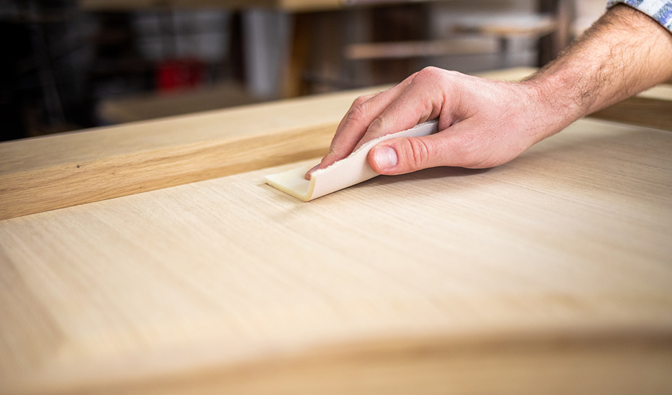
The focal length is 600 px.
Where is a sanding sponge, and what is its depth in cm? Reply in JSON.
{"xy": [339, 170], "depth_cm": 39.0}
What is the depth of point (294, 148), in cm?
48.9
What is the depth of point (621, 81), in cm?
47.2
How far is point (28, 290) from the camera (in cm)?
30.7
